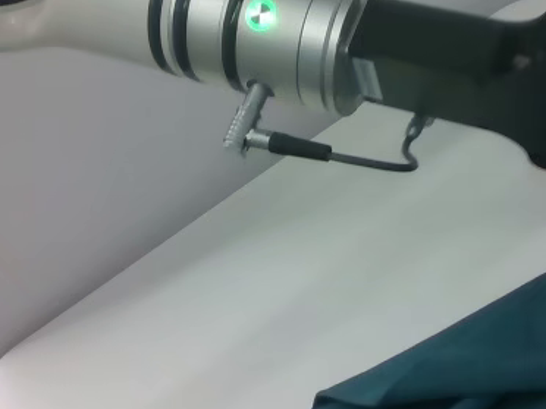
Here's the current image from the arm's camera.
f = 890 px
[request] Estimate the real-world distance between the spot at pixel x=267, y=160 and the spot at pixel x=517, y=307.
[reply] They're about 494 millimeters apart.
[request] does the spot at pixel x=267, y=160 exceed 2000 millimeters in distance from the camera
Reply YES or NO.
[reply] NO
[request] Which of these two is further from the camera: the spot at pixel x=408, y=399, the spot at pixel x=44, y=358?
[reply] It would be the spot at pixel x=44, y=358.
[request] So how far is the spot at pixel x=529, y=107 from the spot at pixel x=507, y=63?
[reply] Estimated: 20 millimeters.
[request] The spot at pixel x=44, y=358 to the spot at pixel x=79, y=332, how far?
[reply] Somewhere around 34 millimeters.
